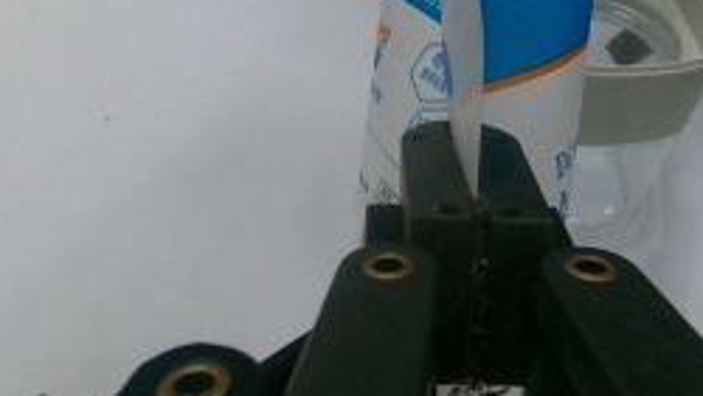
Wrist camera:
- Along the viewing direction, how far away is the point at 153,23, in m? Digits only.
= 0.363
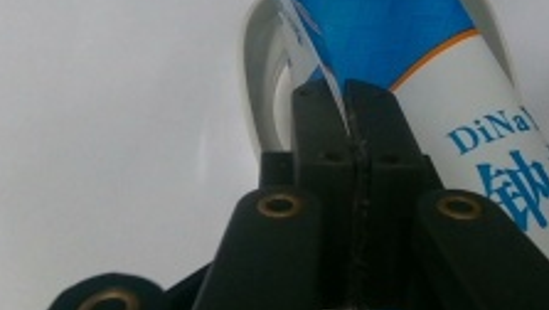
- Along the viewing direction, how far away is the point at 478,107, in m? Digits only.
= 0.118
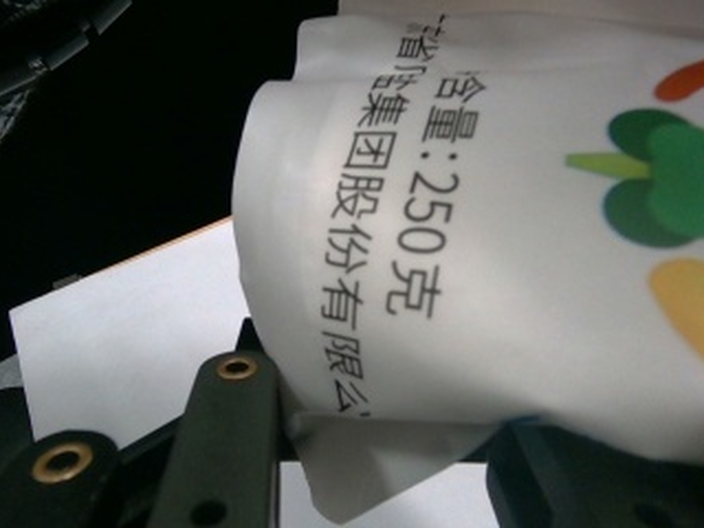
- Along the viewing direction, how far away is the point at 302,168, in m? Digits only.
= 0.073
